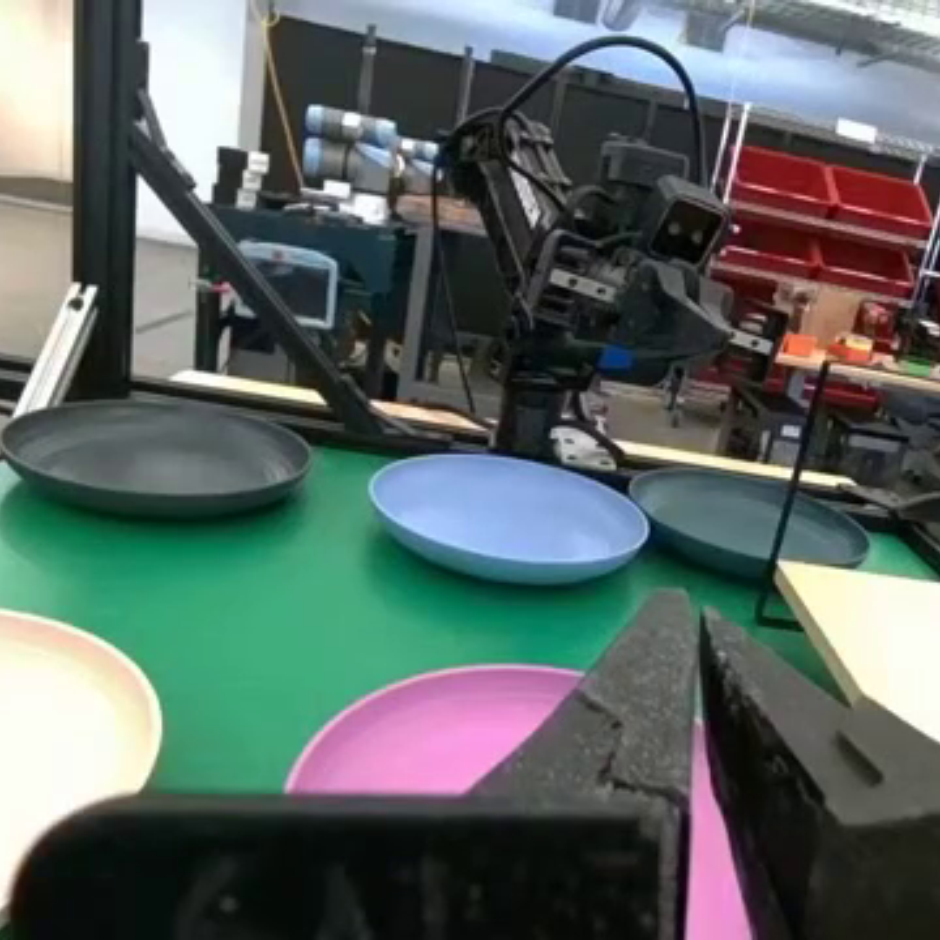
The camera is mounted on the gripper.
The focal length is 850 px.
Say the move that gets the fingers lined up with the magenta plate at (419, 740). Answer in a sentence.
The move is 8.8cm to the left and 17.7cm down.

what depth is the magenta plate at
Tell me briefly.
Around 35.9cm.

